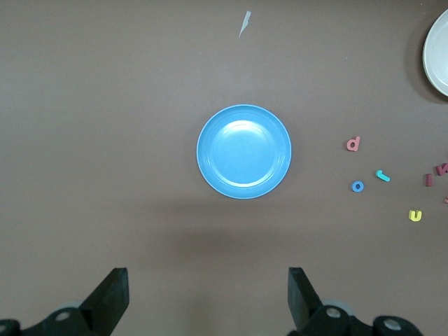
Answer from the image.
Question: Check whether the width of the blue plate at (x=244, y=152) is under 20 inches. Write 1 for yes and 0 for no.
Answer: 1

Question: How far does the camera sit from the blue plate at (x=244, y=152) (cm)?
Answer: about 58.3 centimeters

